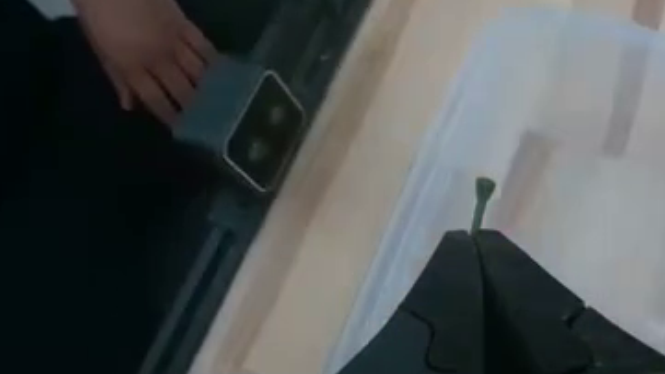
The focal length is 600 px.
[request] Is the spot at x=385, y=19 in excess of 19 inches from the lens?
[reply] No.
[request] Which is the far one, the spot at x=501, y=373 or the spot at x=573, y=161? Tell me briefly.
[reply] That would be the spot at x=573, y=161.
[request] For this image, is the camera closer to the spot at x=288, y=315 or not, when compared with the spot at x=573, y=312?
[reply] No.
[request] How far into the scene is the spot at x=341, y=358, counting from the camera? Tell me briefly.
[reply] Roughly 9.6 inches.
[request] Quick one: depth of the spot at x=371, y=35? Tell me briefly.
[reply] Roughly 11.9 inches from the viewpoint.
